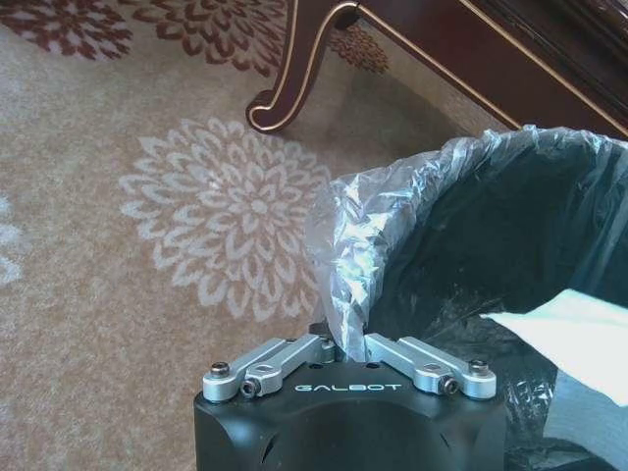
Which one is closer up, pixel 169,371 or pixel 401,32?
Pixel 169,371.
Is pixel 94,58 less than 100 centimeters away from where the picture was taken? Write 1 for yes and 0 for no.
1
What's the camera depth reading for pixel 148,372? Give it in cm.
Around 47.9 centimeters.
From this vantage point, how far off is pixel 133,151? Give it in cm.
Around 64.1 centimeters.
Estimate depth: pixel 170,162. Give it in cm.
Around 66.5 centimeters.
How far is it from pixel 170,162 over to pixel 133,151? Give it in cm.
Around 5.9 centimeters.
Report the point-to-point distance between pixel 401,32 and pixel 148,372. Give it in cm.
Around 61.9 centimeters.
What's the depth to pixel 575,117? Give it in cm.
Around 63.4 centimeters.
